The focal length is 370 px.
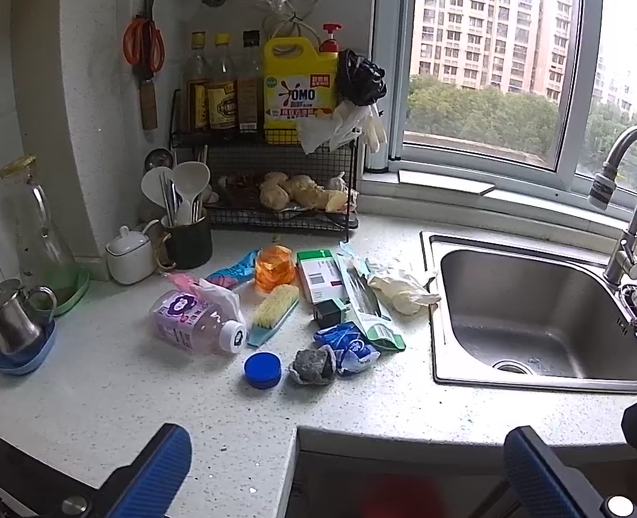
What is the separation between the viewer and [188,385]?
0.41 metres

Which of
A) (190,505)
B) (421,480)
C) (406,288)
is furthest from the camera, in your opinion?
(406,288)

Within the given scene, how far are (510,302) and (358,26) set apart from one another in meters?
0.69

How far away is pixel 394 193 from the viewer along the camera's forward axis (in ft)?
2.69

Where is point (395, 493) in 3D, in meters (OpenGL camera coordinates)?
(0.111, -0.343, -0.454)

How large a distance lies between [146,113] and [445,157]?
682mm

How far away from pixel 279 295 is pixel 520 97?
2.507 ft

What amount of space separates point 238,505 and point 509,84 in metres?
0.99

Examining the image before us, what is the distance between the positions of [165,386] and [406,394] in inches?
11.79

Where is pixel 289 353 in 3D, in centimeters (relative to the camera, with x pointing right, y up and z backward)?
(-3.9, -12.1, -46.5)

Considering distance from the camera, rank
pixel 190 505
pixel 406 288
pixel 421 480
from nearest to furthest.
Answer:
1. pixel 190 505
2. pixel 421 480
3. pixel 406 288

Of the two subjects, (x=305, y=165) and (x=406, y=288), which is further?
(x=305, y=165)

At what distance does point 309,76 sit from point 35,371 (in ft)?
2.24

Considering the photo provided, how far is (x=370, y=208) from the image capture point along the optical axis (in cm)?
84.1

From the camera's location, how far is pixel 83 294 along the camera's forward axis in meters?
0.58

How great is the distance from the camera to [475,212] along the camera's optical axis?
797mm

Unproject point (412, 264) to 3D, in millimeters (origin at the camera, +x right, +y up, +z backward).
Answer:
(172, -8, -659)

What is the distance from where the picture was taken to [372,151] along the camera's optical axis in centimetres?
71.1

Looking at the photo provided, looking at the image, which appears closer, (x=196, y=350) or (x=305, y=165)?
(x=196, y=350)

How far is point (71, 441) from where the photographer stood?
1.078 ft

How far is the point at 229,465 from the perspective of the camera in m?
0.32

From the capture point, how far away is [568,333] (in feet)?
2.37
